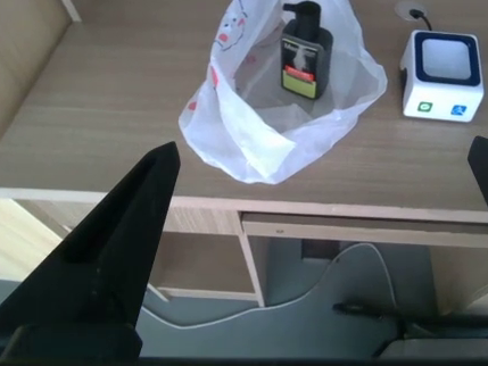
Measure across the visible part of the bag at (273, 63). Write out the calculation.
Actual span ~ 18.7 cm
Opposite edges: (218, 33), (362, 111)
Apparent span = sqrt((362 - 218)**2 + (111 - 33)**2) = 164 px
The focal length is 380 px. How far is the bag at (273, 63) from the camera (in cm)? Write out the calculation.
Distance from the camera = focal length * actual span / apparent span = 380 * 18.7 / 164 = 43.3 cm
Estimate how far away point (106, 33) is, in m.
0.63
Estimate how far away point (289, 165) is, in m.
0.45
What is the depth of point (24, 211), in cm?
62.1
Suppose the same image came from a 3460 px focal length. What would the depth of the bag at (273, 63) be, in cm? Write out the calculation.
Distance from the camera = focal length * actual span / apparent span = 3460 * 18.7 / 164 = 394.5 cm
